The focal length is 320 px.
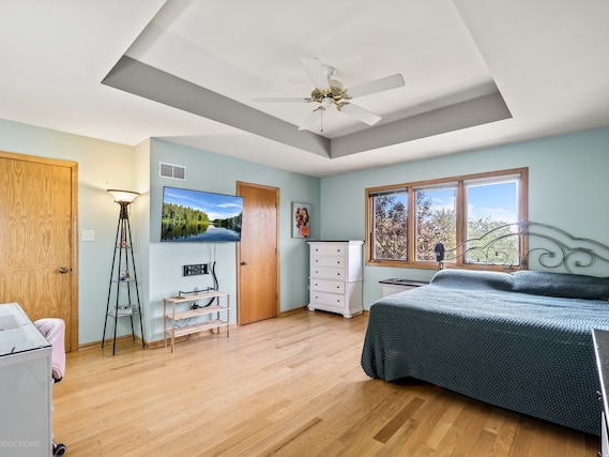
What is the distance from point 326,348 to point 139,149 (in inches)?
127

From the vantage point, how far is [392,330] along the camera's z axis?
9.01 ft

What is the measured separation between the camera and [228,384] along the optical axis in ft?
8.91

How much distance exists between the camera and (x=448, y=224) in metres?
4.41

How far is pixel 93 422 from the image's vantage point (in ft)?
7.09

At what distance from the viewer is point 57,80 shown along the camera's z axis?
230 centimetres

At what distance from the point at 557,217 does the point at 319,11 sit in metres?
3.37

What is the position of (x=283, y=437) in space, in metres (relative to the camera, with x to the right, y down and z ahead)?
(-0.14, 1.32, 2.01)

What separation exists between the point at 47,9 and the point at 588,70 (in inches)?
131

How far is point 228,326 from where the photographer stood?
4023 mm

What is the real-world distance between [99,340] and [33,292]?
85 centimetres

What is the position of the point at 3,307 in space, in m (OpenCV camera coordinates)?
(-2.02, 0.53, 2.13)

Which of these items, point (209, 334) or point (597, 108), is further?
point (209, 334)

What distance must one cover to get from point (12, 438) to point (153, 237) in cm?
249

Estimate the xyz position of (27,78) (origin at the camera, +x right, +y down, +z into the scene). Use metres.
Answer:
(-1.99, -1.07, 2.27)

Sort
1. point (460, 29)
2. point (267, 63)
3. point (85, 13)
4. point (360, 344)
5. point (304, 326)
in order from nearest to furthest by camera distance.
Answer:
1. point (85, 13)
2. point (460, 29)
3. point (267, 63)
4. point (360, 344)
5. point (304, 326)

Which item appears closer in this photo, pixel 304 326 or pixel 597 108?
pixel 597 108

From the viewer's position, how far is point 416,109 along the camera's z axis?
3.53 meters

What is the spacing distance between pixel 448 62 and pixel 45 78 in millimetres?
3039

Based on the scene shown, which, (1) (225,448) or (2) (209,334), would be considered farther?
(2) (209,334)

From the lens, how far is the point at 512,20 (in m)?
1.74

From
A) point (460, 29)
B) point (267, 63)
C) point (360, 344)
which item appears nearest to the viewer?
point (460, 29)

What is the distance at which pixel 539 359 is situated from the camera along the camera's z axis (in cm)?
210
